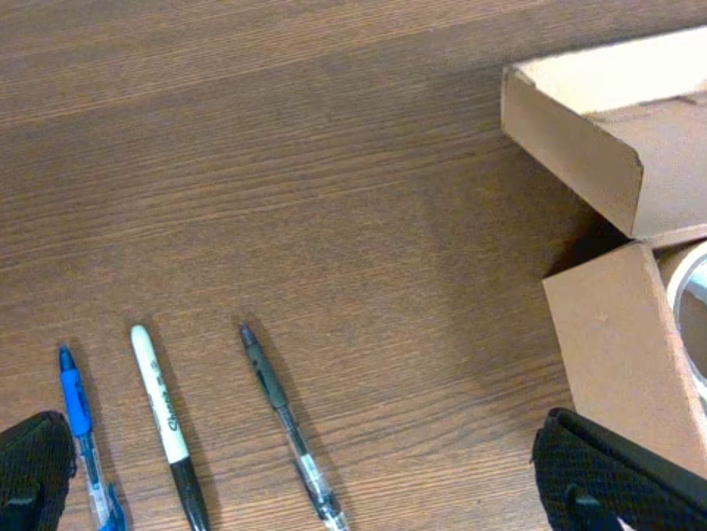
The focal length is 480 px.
Input: Horizontal and vertical move so the jaws point at the blue pen? Answer in inches.
Output: 5.0 inches left, 7.0 inches down
Input: How far ahead of the fingertips, along the approach axis, is the blue pen? Answer in inches.
Output: 4.9 inches
